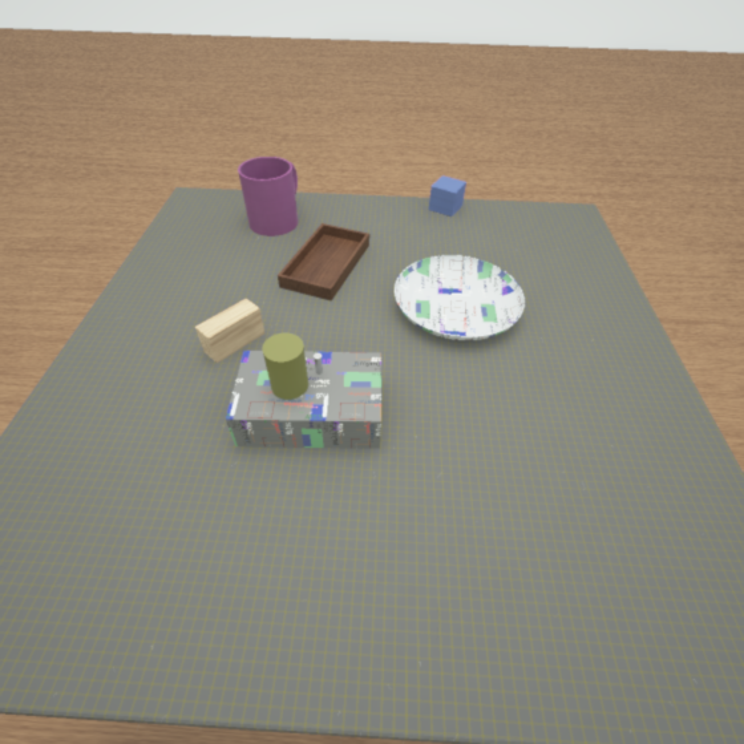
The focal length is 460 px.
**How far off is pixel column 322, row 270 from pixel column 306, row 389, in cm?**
28.7

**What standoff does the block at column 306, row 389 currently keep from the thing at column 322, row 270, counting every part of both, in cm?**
15.3

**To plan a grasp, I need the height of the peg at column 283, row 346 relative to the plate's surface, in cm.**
5.9

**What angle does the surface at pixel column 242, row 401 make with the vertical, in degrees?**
90

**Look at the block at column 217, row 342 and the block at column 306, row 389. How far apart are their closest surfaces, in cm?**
5.3

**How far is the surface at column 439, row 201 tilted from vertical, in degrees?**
0

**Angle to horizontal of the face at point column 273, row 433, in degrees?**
90

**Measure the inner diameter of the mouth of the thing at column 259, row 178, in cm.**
8.0

